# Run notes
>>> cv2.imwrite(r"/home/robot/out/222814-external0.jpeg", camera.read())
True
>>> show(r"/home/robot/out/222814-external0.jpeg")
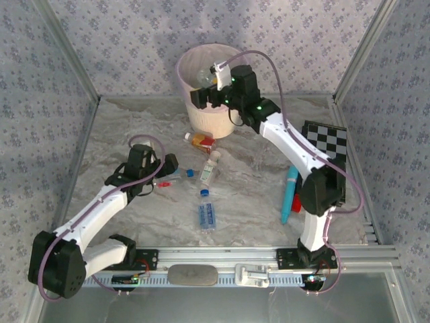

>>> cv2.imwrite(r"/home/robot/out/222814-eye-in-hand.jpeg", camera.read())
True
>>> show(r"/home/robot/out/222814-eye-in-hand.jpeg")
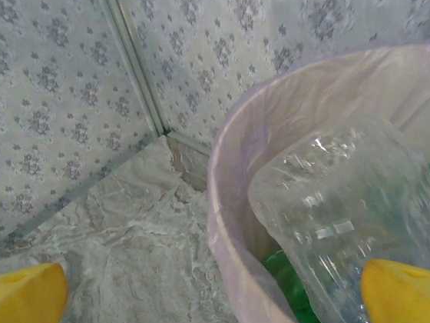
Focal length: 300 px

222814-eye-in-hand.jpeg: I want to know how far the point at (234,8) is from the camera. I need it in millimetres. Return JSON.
{"result_mm": 422}
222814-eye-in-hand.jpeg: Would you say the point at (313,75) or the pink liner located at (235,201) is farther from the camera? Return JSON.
{"result": "point at (313,75)"}
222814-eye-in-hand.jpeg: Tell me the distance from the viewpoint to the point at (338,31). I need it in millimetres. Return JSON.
{"result_mm": 343}
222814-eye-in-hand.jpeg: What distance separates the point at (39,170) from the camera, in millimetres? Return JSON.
{"result_mm": 610}
